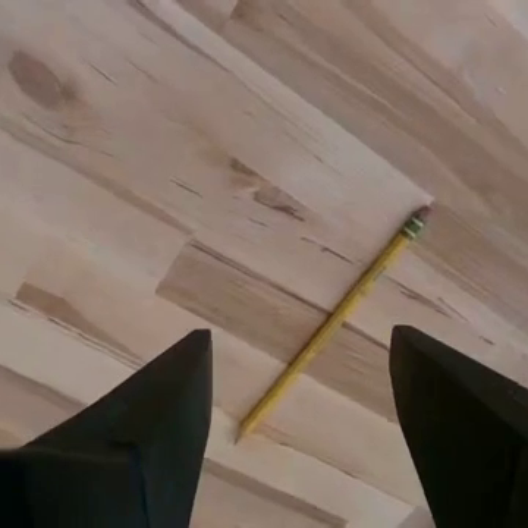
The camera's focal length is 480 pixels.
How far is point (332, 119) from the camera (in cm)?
24.5
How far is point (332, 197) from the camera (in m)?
0.260
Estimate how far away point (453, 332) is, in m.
0.300
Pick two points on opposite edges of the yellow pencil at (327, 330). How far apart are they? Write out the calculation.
Actual size ~ 18.9 cm
Edge pixels: (238, 440), (427, 209)
Size in the image = sqrt((427 - 238)**2 + (440 - 209)**2) = 298 px
